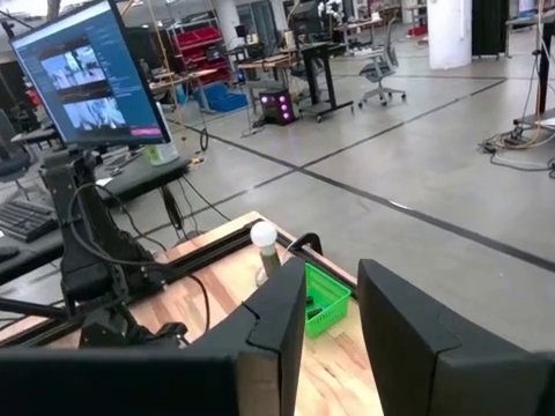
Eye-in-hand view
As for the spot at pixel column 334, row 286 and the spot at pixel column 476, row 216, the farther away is the spot at pixel column 476, row 216.
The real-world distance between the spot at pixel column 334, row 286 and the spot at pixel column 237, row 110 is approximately 5.99 metres.
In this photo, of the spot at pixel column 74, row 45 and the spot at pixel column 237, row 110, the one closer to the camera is the spot at pixel column 74, row 45.
